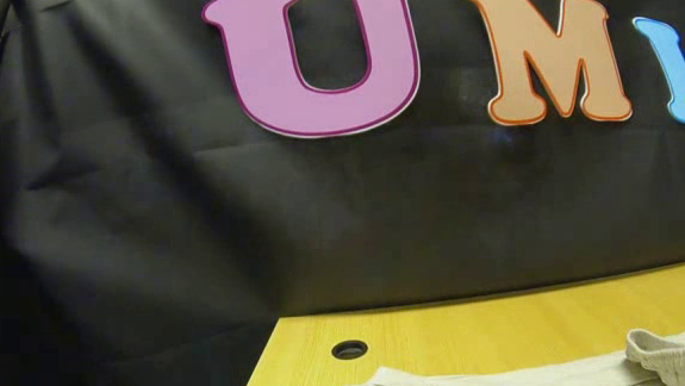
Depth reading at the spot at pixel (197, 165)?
558 millimetres.

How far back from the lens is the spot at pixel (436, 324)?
535 millimetres.

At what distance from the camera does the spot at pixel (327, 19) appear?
529 millimetres.

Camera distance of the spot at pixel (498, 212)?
586 millimetres.

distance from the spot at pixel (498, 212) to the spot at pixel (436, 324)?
227 millimetres.

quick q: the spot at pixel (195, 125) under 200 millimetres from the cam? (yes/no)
No.

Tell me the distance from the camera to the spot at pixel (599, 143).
560 millimetres.

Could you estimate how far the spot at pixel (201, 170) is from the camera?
562 millimetres.

